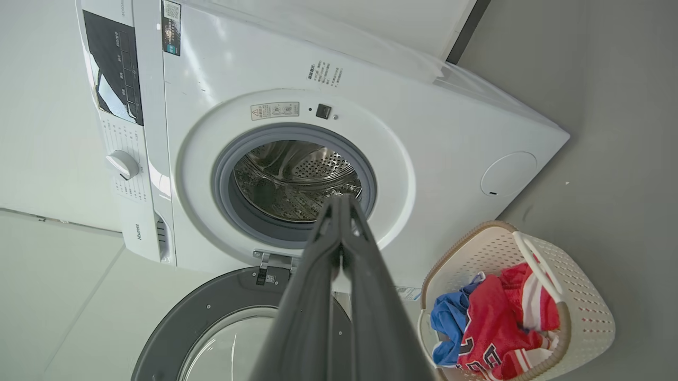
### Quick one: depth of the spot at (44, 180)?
The camera sees the spot at (44, 180) at a depth of 1167 mm.

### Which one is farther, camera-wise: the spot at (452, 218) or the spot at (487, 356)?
Given the spot at (452, 218) and the spot at (487, 356), the farther one from the lens is the spot at (452, 218).

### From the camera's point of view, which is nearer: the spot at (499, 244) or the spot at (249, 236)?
Comparing the spot at (499, 244) with the spot at (249, 236), the nearer to the camera is the spot at (499, 244).

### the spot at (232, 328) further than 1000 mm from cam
No

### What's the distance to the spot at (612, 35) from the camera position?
The camera sees the spot at (612, 35) at a depth of 451 mm.

